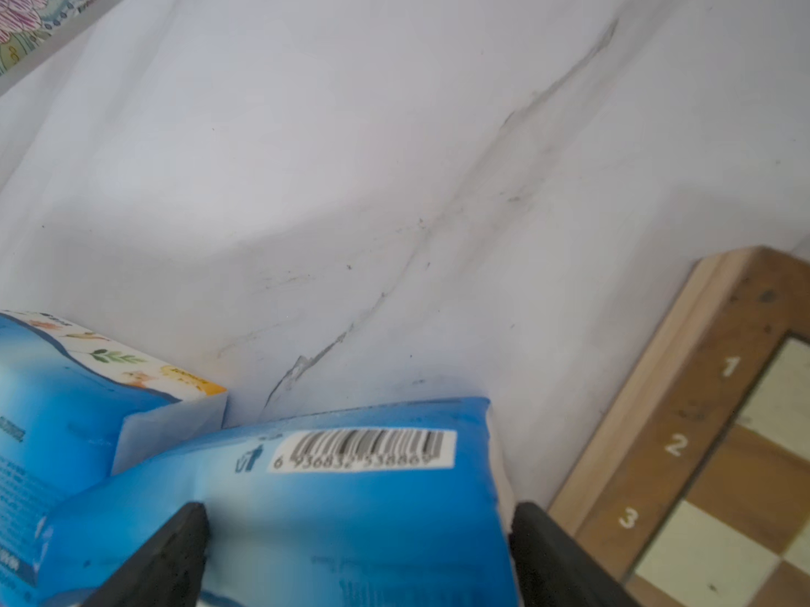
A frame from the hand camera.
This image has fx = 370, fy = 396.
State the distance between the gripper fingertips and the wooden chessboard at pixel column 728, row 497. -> Around 10.7 cm to the wooden chessboard.
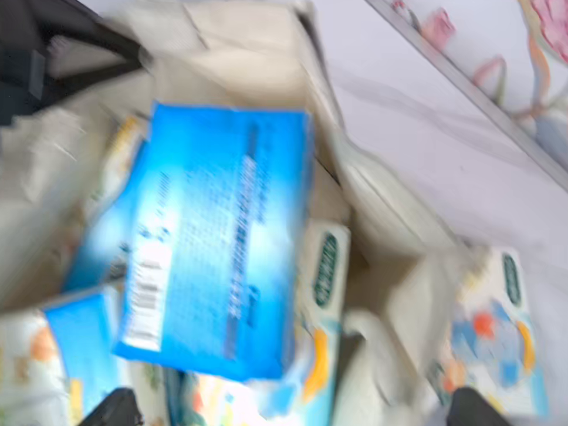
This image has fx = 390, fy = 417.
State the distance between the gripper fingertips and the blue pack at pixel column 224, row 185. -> Around 13.6 cm to the blue pack at pixel column 224, row 185.
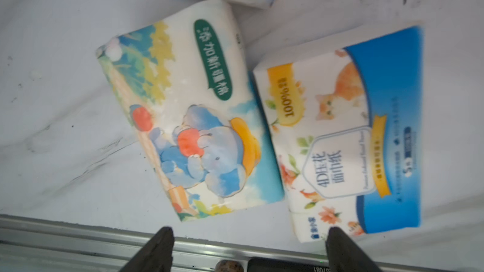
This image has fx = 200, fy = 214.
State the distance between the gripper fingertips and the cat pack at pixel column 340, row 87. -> Around 8.9 cm to the cat pack at pixel column 340, row 87.
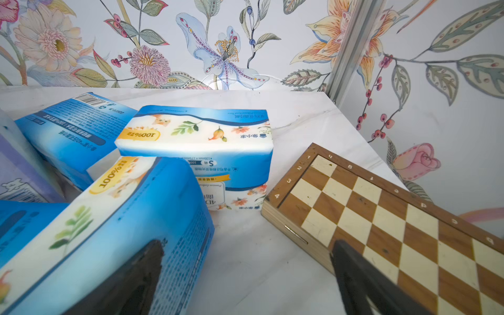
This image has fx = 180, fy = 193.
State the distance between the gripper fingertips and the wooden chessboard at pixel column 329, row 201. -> Around 12.9 cm to the wooden chessboard.
